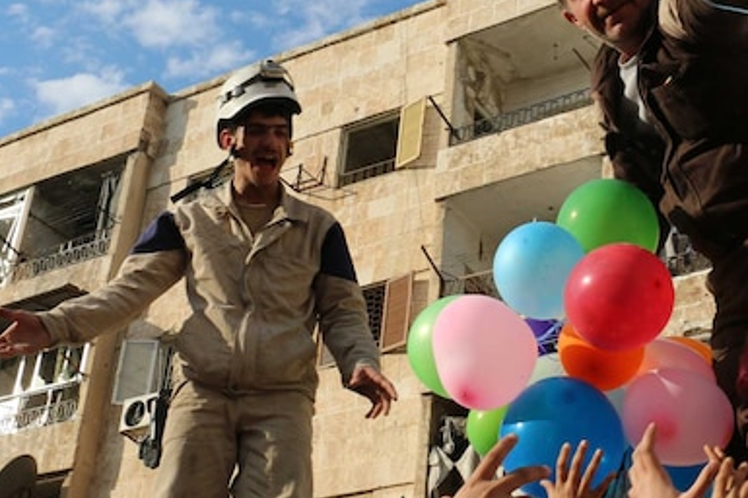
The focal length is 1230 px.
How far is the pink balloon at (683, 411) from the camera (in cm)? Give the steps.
Opposite edges: (620, 415), (733, 415)
Physical size: about 32.2 cm
Size in pixels = 733 - 620 = 113 px
Distance from the camera = focal length * physical size / size in pixels = 1230 * 32.2 / 113 = 350.5 cm
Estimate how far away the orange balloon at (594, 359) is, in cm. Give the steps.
Opposite edges: (558, 343), (641, 368)
Physical size: about 27.0 cm
Size in pixels = sqrt((641 - 558)^2 + (368 - 343)^2) = 87 px
Distance from the camera = focal length * physical size / size in pixels = 1230 * 27.0 / 87 = 381.7 cm
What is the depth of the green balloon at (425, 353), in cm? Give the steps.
Opposite edges: (448, 296), (438, 396)
Physical size: about 35.9 cm
Size in pixels = sqrt((448 - 438)^2 + (396 - 296)^2) = 100 px
Distance from the camera = focal length * physical size / size in pixels = 1230 * 35.9 / 100 = 441.6 cm
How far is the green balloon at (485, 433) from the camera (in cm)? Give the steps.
Opposite edges: (483, 410), (483, 455)
Physical size: about 15.2 cm
Size in pixels = 455 - 410 = 45 px
Distance from the camera = focal length * physical size / size in pixels = 1230 * 15.2 / 45 = 415.5 cm
